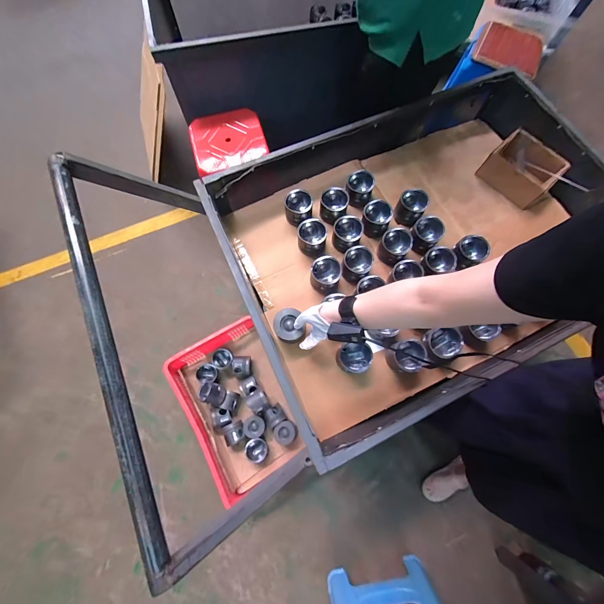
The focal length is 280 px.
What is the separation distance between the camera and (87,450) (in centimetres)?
118.3

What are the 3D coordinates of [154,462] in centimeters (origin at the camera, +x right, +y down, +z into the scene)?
(-59.9, 65.5, 115.8)

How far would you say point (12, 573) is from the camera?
3.522ft

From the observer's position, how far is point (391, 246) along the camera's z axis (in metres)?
0.837

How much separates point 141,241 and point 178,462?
3.446ft

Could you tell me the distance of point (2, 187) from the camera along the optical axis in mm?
1435

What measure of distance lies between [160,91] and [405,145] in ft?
3.296

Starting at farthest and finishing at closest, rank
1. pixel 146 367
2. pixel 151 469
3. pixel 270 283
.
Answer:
pixel 146 367, pixel 151 469, pixel 270 283

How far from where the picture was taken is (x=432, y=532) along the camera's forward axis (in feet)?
3.769

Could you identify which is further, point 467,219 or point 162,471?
point 162,471

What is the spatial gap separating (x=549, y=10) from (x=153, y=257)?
7.186 ft

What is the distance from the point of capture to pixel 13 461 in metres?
1.140

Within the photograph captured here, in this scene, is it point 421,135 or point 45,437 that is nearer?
point 421,135

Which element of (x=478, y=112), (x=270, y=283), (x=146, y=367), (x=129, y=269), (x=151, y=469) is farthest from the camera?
(x=129, y=269)

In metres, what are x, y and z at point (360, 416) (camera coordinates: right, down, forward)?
(0.153, 0.301, 0.751)

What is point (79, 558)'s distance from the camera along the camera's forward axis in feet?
3.592

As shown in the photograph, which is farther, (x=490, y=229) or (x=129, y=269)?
(x=129, y=269)

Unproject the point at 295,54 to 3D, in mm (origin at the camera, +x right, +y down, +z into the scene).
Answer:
(-22, -863, 991)

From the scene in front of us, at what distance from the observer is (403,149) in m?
0.979

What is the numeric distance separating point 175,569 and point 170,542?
2.986 feet

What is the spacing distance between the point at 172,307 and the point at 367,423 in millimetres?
1061

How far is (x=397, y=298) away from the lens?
45.8 cm

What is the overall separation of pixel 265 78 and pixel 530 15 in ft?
4.258
